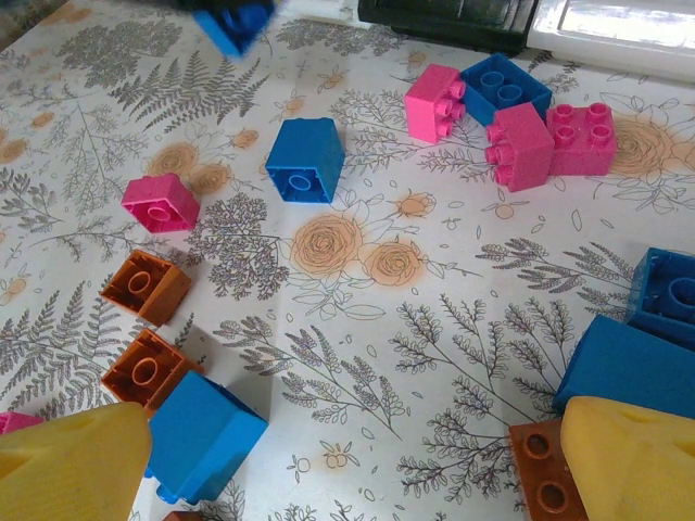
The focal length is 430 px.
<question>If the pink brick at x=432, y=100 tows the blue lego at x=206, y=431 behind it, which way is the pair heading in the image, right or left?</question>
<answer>right</answer>
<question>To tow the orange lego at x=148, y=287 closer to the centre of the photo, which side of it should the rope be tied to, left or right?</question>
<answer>right</answer>
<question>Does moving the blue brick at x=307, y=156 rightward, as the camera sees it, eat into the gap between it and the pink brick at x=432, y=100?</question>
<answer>yes</answer>
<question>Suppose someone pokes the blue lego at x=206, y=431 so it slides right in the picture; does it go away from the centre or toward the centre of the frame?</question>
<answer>toward the centre</answer>
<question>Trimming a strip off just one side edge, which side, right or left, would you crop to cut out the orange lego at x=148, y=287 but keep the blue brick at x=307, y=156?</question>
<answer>left</answer>
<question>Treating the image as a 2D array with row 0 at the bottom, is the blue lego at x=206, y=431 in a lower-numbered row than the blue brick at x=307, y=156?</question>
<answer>yes</answer>
